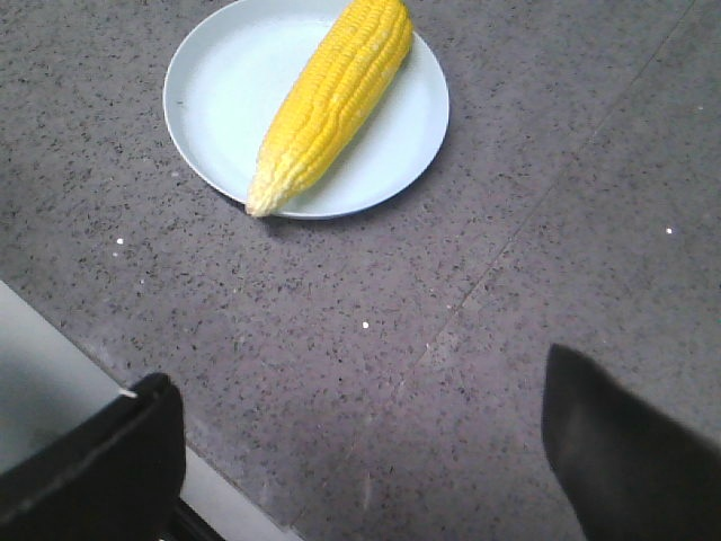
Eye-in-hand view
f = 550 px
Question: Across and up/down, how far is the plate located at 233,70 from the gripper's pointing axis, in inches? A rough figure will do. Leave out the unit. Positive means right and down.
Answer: [-4, -2]

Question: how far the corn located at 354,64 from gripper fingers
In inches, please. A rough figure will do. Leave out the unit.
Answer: 11

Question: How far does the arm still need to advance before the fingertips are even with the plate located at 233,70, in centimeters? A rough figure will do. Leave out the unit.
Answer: 31

